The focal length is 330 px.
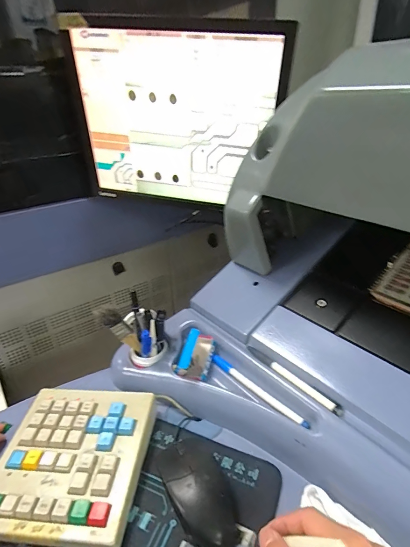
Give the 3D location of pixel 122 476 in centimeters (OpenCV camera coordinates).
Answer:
(-8.7, 21.2, 34.4)

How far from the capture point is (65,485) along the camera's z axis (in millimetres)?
339

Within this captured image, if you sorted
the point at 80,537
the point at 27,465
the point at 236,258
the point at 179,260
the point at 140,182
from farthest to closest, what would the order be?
the point at 179,260
the point at 140,182
the point at 236,258
the point at 27,465
the point at 80,537

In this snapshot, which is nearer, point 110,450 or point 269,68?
point 110,450

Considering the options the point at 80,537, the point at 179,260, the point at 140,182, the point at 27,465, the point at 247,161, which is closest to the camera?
the point at 80,537

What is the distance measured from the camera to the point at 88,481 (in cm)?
33.9

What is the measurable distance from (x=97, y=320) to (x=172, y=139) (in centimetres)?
57.1

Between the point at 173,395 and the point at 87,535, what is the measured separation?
178mm

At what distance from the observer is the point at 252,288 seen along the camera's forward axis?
1.644 ft

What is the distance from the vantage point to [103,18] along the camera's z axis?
1.622ft

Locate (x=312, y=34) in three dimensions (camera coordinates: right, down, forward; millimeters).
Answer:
(343, -761, 1044)

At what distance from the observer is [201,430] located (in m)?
0.414

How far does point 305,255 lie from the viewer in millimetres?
512

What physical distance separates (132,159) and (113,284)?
0.411 m

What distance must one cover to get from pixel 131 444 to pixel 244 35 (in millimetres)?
561

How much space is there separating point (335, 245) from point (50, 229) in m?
0.578

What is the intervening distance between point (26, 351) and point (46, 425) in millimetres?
544

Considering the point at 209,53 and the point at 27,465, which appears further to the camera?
the point at 209,53

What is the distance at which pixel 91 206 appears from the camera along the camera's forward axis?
720 mm

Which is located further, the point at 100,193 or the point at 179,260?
the point at 179,260

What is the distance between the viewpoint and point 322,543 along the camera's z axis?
0.231 metres

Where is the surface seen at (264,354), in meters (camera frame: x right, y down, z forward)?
(0.076, 0.105, 0.424)

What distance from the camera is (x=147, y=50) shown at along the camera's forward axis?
19.93 inches
